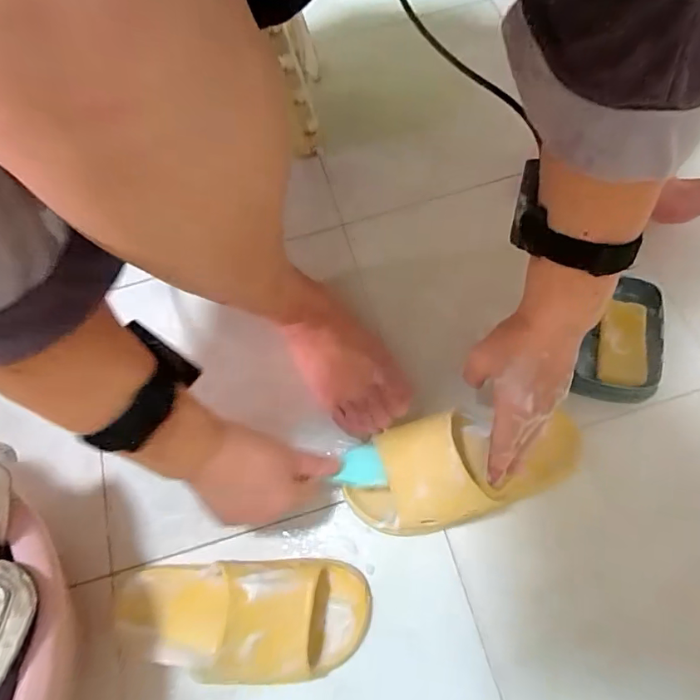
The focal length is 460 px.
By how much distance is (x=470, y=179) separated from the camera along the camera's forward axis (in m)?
0.723

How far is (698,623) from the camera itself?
15.77 inches

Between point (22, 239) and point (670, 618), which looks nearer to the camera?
point (22, 239)

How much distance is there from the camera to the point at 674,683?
0.380 m

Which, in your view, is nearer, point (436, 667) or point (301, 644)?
point (301, 644)

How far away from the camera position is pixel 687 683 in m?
0.380

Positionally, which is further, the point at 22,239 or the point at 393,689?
the point at 393,689

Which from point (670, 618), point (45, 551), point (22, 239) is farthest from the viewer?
point (670, 618)

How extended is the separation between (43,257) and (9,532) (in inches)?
8.91

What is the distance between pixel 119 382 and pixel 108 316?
46mm

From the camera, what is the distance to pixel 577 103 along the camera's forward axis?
26.8 centimetres

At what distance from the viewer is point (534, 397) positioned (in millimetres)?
382

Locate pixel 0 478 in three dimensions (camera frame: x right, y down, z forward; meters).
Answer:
(-0.263, 0.098, 0.360)

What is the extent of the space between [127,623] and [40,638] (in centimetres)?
10.8

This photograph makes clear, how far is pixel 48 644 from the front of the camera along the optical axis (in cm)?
32.6

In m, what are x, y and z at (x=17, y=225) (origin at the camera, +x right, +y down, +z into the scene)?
(-0.170, -0.063, 0.249)

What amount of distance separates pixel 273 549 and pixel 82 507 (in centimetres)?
20.3

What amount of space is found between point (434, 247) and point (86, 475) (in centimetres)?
50.6

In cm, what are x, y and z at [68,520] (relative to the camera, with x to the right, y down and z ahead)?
(-28.0, 17.1, 47.1)

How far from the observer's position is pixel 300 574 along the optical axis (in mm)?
394

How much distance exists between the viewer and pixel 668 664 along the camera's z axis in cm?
38.7

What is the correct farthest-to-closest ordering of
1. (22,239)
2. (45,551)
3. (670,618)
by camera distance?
(670,618), (45,551), (22,239)

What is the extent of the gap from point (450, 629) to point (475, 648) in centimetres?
2.7
